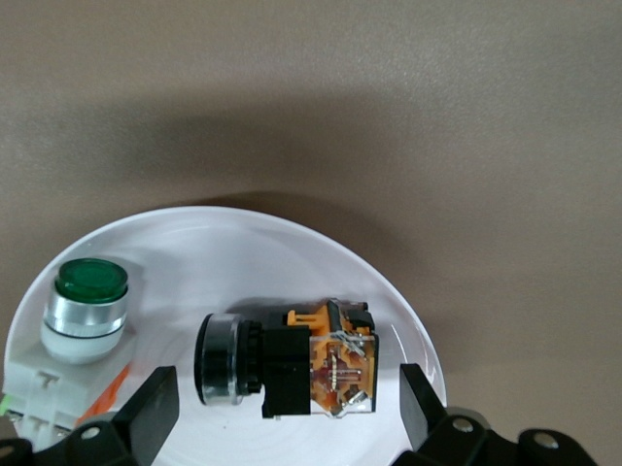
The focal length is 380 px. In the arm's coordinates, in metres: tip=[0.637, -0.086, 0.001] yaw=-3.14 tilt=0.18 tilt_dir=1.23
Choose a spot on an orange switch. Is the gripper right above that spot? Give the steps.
Orange switch: at (287, 364)
Going straight down, the gripper lands at: (288, 371)
Offset right in the image ≈ 0.002 m
Offset up in the image ≈ 0.017 m
Image right, in the arm's axes = (cos(yaw), sin(yaw)) = (cos(-3.14), sin(-3.14)) = (-1.000, -0.002)
Image up, in the arm's axes = (-sin(yaw), cos(yaw)) = (0.002, -1.000)
Move = offset right × image right + offset up × image up = 0.002 × (-1.000, -0.002) + 0.017 × (0.002, -1.000) = (-0.002, -0.017) m
New position = tip + move = (0.637, -0.086) + (-0.002, -0.017) = (0.635, -0.103) m
Distance to move = √((-0.002)² + (-0.017)²) = 0.017 m
Lined up (within 0.02 m)? 0.017 < 0.02, so yes
